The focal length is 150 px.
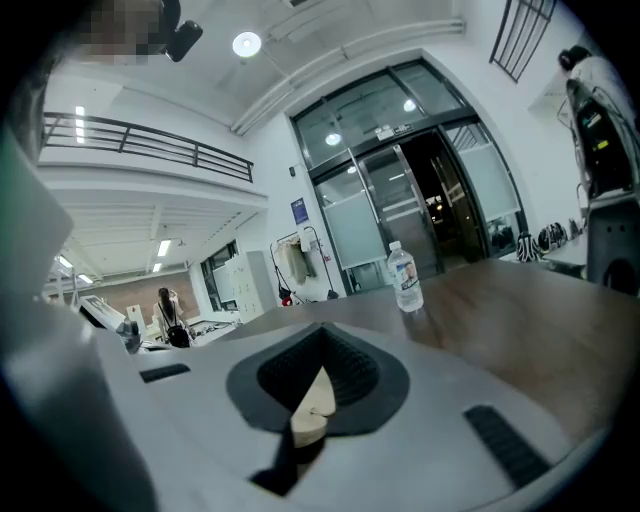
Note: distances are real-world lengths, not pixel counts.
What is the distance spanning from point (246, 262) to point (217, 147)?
2657 millimetres

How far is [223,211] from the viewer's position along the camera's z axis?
3.130m

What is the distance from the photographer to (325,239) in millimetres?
2699

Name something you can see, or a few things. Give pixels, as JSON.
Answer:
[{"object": "case", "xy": [313, 401]}]

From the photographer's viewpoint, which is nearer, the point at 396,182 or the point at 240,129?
the point at 396,182

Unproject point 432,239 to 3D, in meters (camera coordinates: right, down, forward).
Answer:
(1.756, -0.189, 2.086)

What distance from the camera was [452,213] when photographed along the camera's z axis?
6.939 feet

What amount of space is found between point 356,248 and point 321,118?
3008mm

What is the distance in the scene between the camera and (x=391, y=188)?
2.301 meters

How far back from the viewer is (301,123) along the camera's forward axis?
9.844ft

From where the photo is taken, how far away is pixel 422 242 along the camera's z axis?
2.163m

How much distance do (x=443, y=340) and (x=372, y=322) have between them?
0.676 ft

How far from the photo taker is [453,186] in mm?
2003

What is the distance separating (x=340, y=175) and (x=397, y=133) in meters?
1.275

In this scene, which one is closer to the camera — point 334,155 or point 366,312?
point 366,312

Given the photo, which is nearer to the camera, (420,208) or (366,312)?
(366,312)

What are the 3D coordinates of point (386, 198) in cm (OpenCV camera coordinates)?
(108.8, -89.2, 235.8)

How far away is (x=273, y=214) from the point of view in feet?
10.083
